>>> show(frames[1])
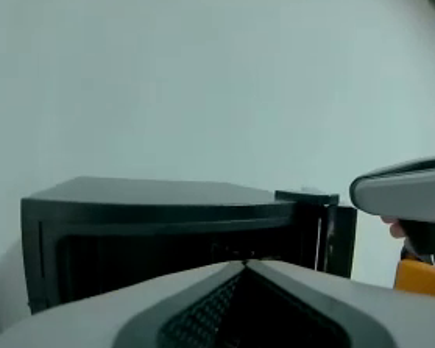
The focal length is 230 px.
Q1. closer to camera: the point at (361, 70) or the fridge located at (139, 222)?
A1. The fridge located at (139, 222)

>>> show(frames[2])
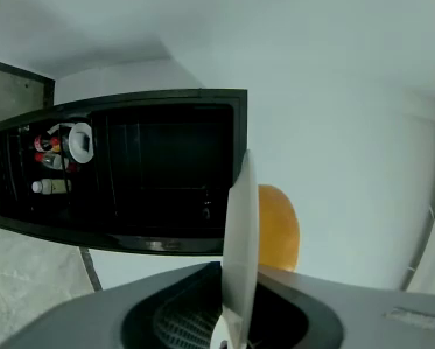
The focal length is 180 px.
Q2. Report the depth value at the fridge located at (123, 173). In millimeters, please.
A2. 660 mm

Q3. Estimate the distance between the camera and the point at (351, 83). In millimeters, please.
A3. 676 mm

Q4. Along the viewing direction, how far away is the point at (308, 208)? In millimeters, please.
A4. 811 mm

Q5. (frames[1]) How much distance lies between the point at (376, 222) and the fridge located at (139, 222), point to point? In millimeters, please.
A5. 1104 mm

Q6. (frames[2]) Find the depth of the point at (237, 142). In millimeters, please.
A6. 372 mm

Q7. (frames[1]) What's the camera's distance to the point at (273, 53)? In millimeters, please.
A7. 711 mm

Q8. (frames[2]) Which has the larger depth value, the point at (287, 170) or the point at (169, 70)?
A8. The point at (287, 170)

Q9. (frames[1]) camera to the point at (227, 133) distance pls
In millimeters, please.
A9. 676 mm

